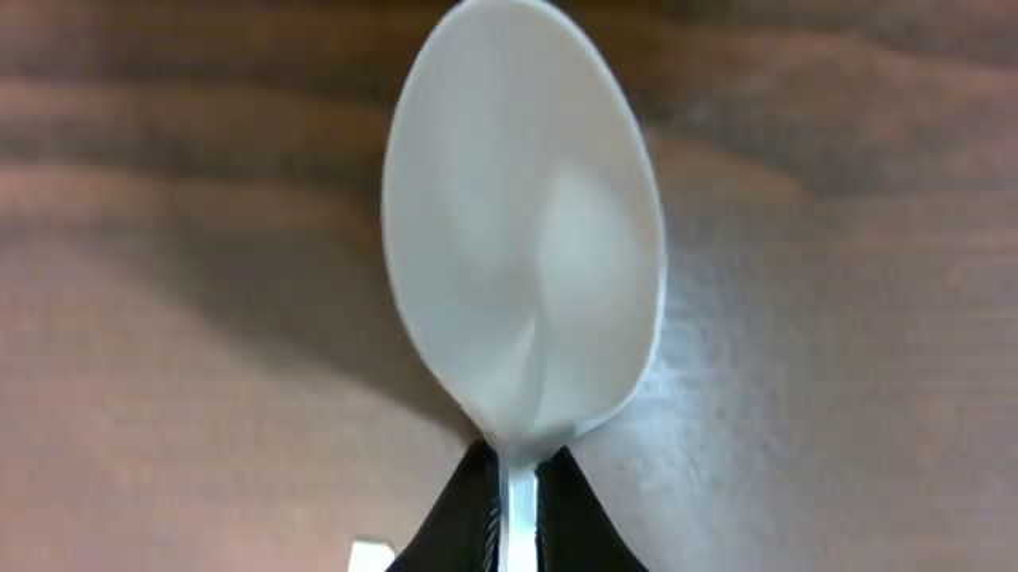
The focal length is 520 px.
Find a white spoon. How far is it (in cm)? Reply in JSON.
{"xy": [557, 199], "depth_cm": 6.8}
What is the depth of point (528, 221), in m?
0.069
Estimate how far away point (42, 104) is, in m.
0.064
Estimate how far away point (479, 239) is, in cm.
7.0
